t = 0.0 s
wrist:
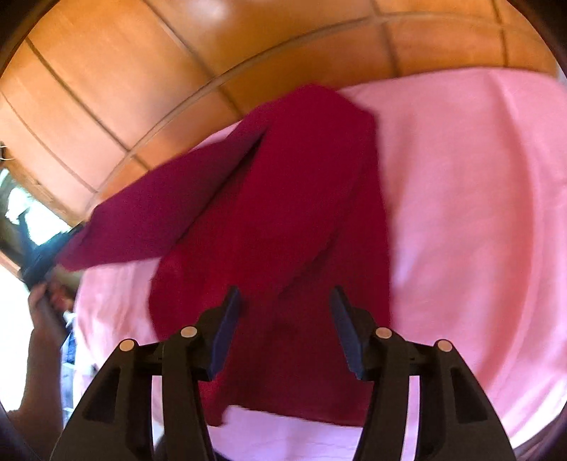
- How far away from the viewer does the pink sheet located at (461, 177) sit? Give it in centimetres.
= 16.7
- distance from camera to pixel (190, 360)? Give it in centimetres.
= 6.3
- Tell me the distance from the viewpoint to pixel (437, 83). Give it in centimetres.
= 25.7
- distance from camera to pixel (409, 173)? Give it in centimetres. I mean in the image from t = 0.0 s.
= 20.5
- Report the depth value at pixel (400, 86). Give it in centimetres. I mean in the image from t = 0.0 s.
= 30.1
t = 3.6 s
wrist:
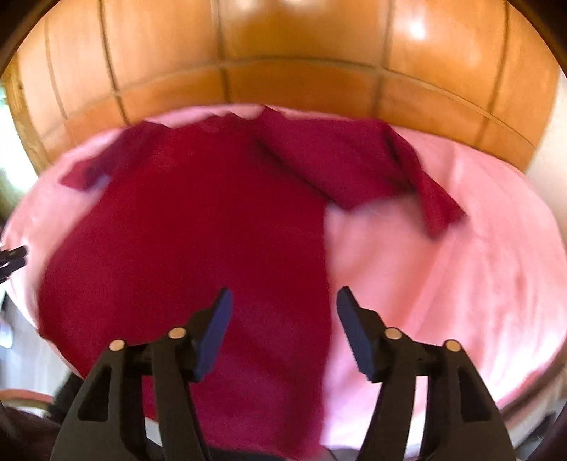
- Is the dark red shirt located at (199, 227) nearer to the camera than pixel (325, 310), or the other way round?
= pixel (325, 310)
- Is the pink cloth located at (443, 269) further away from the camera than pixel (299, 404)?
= Yes.
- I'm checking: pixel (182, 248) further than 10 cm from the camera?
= Yes.
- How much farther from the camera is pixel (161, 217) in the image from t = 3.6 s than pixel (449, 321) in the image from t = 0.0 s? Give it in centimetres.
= 13.8
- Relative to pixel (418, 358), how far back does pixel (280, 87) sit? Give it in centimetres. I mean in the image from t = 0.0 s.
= 35.5
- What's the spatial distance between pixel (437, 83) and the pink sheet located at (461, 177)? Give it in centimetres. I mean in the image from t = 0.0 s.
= 26.4
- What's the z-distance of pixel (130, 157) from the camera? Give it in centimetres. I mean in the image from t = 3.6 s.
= 34.2
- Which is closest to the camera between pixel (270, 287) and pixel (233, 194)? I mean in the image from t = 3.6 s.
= pixel (270, 287)
